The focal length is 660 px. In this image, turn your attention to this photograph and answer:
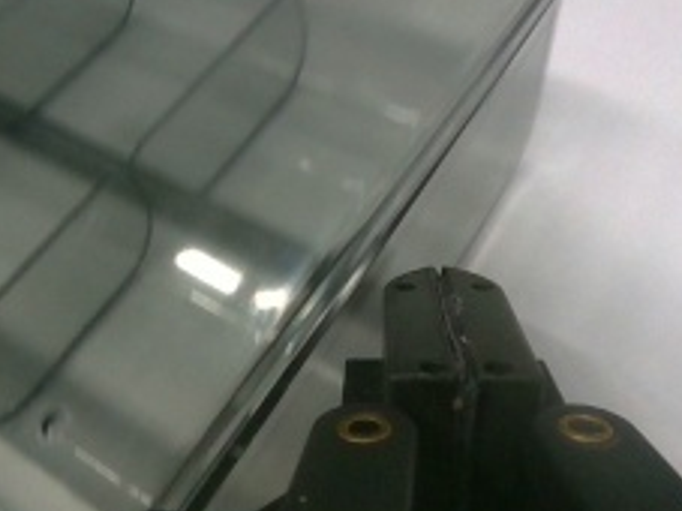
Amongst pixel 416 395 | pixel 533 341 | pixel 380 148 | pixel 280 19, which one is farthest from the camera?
pixel 280 19

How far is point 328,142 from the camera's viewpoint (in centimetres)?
15.9

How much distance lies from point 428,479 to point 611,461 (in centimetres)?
2.1

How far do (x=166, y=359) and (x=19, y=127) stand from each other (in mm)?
83

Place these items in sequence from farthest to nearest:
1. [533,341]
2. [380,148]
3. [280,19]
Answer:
[280,19]
[380,148]
[533,341]

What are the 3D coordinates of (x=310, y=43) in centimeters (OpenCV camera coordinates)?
(-0.8, -5.5, 17.4)

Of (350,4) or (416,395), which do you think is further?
(350,4)

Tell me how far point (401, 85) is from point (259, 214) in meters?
0.05

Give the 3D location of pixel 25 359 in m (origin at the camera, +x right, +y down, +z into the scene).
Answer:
(-0.066, 0.022, 0.139)

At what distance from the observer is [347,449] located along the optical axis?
65 millimetres

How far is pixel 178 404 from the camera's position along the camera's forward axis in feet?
0.42

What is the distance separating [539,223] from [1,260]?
0.12 metres

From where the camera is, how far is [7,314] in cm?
14.5

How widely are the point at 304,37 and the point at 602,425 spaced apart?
136 millimetres

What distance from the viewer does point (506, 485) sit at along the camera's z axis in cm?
7.5

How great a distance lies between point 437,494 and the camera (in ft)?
0.24

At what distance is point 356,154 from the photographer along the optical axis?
0.16 m

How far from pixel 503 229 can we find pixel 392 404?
7.7cm

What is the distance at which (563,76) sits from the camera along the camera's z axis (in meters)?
0.16

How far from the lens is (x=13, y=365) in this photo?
0.14 metres

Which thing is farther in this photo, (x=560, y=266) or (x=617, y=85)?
(x=617, y=85)

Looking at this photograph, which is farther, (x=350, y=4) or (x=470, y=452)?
(x=350, y=4)

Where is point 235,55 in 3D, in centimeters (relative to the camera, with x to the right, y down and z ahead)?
(-2.7, -5.3, 17.7)
